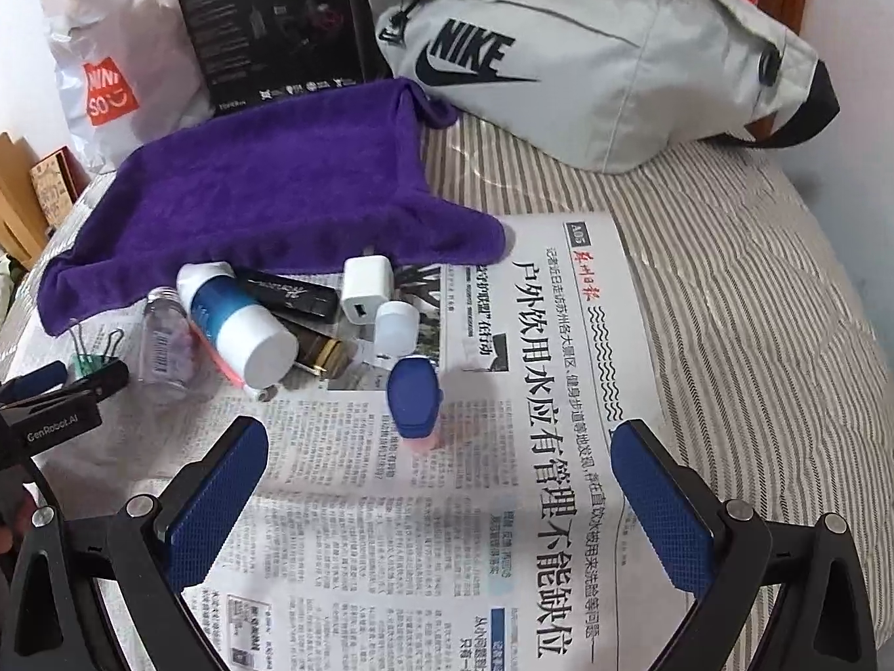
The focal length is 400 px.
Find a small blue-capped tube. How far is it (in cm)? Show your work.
Position in the image: (412, 394)
Edges: (388, 404), (439, 404)
Size in the image = 439 - 388 = 51 px
Actual size ≈ 2.1 cm
Distance = focal length · actual size / size in the image = 400 · 2.1 / 51 = 16.5 cm
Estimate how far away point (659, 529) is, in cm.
7.3
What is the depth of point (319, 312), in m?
0.223
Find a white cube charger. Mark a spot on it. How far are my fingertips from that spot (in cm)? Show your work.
Where the fingertips would meet: at (443, 416), depth ≈ 12.9 cm
White cube charger: at (366, 289), depth ≈ 21.1 cm
Ahead = object depth - fingertip depth = 21.1 - 12.9 = 8.2 cm
Right of the fingertips ≈ -4.0 cm
Down from the fingertips ≈ -4.5 cm
Distance = √(ahead² + right² + down²) = √(8.2² + (-4.0)² + (-4.5)²) = 10.2 cm
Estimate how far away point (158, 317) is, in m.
0.205
